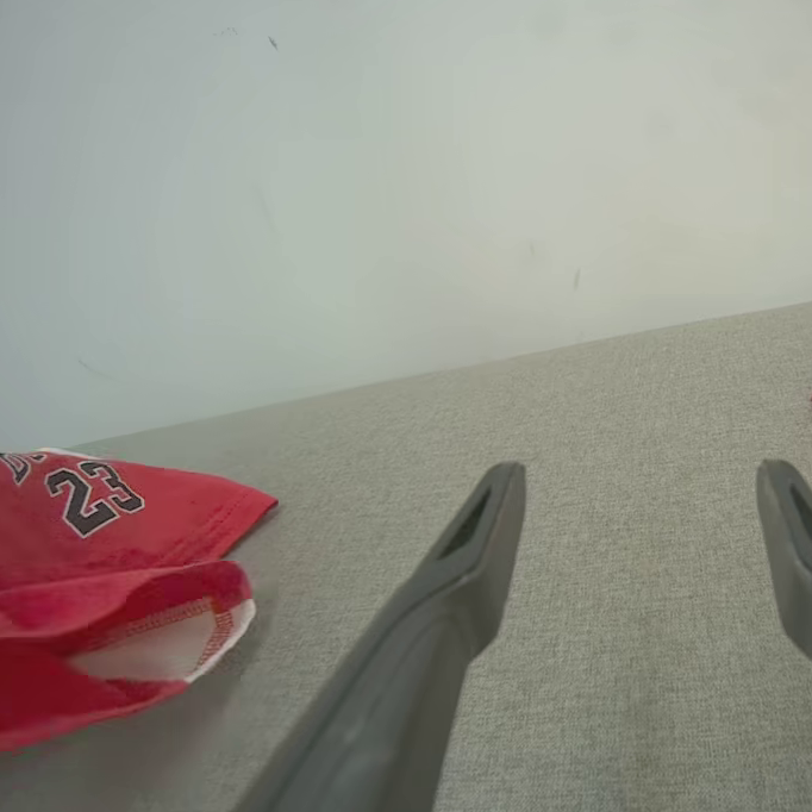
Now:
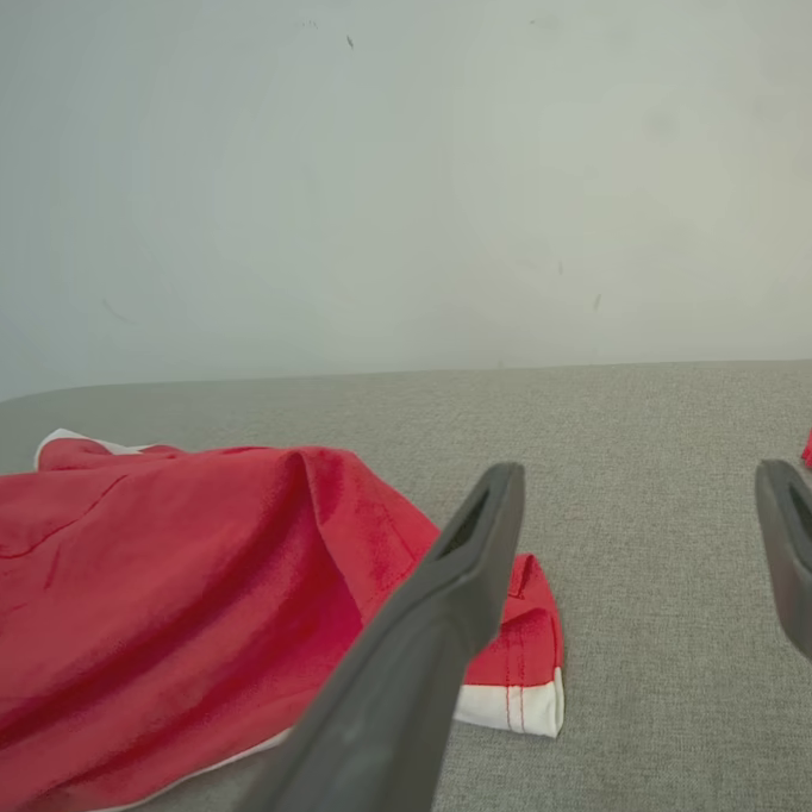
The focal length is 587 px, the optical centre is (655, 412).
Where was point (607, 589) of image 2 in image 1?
[608, 578]
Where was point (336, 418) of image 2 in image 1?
[308, 437]
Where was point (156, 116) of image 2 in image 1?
[92, 156]
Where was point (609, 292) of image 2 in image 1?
[587, 268]
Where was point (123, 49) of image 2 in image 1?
[47, 92]
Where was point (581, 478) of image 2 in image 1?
[570, 459]
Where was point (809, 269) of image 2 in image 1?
[796, 209]
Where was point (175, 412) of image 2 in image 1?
[147, 457]
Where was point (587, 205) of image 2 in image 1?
[549, 177]
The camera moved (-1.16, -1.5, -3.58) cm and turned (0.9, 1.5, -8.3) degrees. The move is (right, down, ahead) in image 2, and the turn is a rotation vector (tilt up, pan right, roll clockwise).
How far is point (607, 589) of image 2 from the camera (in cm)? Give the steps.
Same point in image 1: (608, 578)
Lens distortion: small
Without the rotation = (608, 578) rotated by (-0.9, -1.5, 8.3) degrees = (568, 579)
Disparity in x = 568 - 607 = -39 px
Pixels from centre = 568 - 655 = -87 px
Depth = (focal length × move right - pixels from centre × move ahead) / disparity = (587 × (-1.16) - (-87) × (-3.58)) / (-39) = (-680.92 - 311.46) / (-39) = -992.38 / (-39) = 25.4 cm
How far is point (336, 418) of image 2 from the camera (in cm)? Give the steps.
Same point in image 1: (308, 437)
Lens distortion: small
Without the rotation = (308, 437) rotated by (-0.9, -1.5, 8.3) degrees = (286, 394)
Disparity in x = 286 - 336 = -50 px
Pixels from centre = 286 - 655 = -369 px
Depth = (focal length × move right - pixels from centre × move ahead) / disparity = (587 × (-1.16) - (-369) × (-3.58)) / (-50) = (-680.92 - 1321.02) / (-50) = -2001.94 / (-50) = 40.0 cm
